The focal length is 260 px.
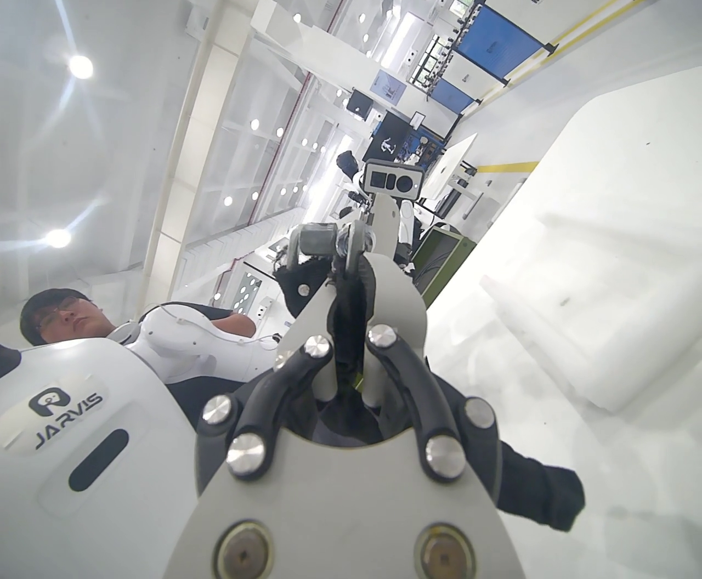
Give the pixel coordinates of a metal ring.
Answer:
(354, 247)

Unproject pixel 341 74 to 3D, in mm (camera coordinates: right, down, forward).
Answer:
(-122, -3390, 4242)

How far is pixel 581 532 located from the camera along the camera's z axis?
0.601 feet

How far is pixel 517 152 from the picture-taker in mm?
2414

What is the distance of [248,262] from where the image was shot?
5741 millimetres

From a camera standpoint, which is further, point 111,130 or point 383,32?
point 383,32

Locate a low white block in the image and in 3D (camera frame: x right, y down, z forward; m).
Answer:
[576, 307], at (0.256, 0.033, 0.284)

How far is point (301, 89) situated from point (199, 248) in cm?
398.1

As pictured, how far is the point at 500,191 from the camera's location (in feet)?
7.624

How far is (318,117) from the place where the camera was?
568.6 centimetres

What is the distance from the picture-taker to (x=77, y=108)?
260.1cm

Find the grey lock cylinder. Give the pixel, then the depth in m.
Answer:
(314, 241), 0.134 m

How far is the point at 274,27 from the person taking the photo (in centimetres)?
353.4

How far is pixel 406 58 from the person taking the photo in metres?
5.210

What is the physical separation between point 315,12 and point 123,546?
638.6cm

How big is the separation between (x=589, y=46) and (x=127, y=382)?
12.206 feet

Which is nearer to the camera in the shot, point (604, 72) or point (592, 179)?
point (592, 179)

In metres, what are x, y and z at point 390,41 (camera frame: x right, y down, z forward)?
(0.878, -4.942, 5.250)

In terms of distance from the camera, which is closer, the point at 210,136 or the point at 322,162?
the point at 210,136

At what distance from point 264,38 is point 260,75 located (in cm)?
60.2
